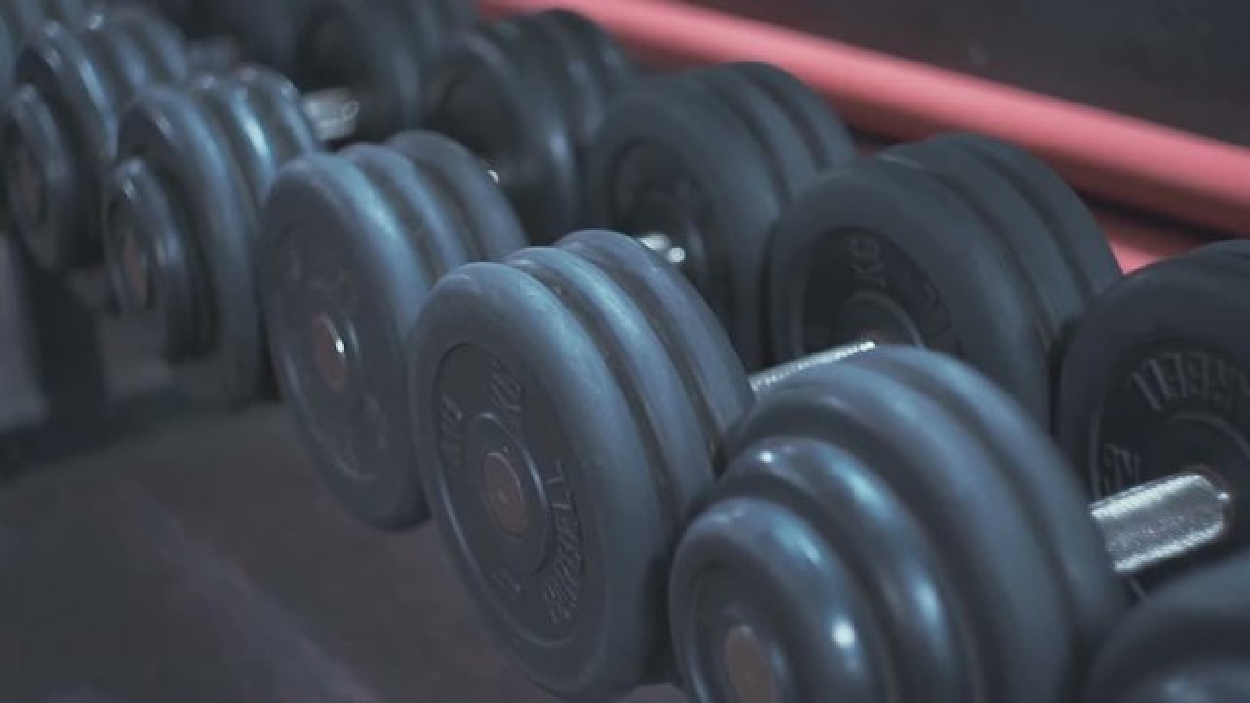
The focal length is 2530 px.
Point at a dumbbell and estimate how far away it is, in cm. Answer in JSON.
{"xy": [401, 268], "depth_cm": 131.0}
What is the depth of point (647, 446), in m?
1.149
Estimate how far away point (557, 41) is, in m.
1.569
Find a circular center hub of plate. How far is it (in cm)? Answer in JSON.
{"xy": [512, 493], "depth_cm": 120.5}
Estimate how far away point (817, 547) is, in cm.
104.6
